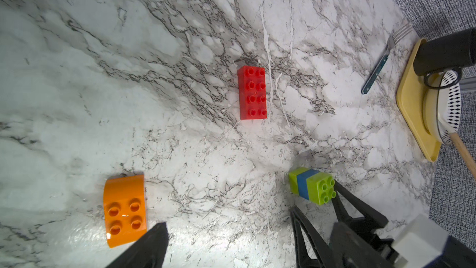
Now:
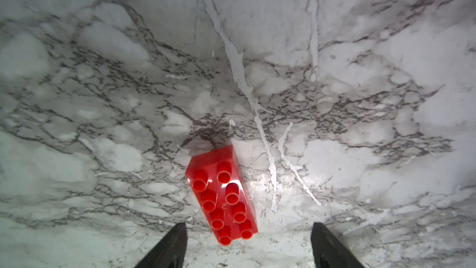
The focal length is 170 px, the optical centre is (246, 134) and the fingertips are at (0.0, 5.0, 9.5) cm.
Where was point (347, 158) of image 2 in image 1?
[300, 101]
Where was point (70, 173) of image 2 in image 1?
[167, 47]
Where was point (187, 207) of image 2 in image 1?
[224, 100]
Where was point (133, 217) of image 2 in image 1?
[189, 94]
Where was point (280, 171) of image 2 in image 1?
[274, 97]
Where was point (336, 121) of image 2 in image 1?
[297, 81]
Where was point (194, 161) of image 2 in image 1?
[244, 67]
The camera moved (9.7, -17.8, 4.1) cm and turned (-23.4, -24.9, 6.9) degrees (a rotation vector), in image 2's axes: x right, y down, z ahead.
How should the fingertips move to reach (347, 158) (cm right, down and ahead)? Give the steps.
In image 1: (300, 101)
Lens distortion: small
With the camera's turn undone = (300, 101) rotated by (23.4, 24.9, -6.9) degrees = (419, -29)
Shift in y = -29 - 158 = -187 px
Pixels from centre = -29 - 134 = -163 px
Depth = (focal length * move down - pixels from centre * move ahead) / shift = (170 * (-17.8) - (-163) * 4.1) / (-187) = (-3026 - (-668.3)) / (-187) = -2357.7 / (-187) = 12.6 cm
Right of the camera ~ 7.5 cm
Down from the camera ~ 1.6 cm
Offset = (right, down, depth) - fingertips = (7.5, 1.6, 12.6) - (0.0, 5.0, 9.5) = (7.5, -3.4, 3.1) cm
Is that point where the fingertips would close? no
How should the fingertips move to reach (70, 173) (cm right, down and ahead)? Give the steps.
In image 1: (167, 47)
Lens distortion: small
With the camera's turn undone = (167, 47) rotated by (23.4, 24.9, -6.9) degrees = (219, -40)
Shift in y = -40 - 173 = -213 px
Pixels from centre = -40 - 134 = -174 px
Depth = (focal length * move down - pixels from centre * move ahead) / shift = (170 * (-17.8) - (-174) * 4.1) / (-213) = (-3026 - (-713.4)) / (-213) = -2312.6 / (-213) = 10.9 cm
Right of the camera ~ -11.3 cm
Down from the camera ~ 2.3 cm
Offset = (right, down, depth) - fingertips = (-11.3, 2.3, 10.9) - (0.0, 5.0, 9.5) = (-11.3, -2.7, 1.4) cm
Is that point where the fingertips would close? no
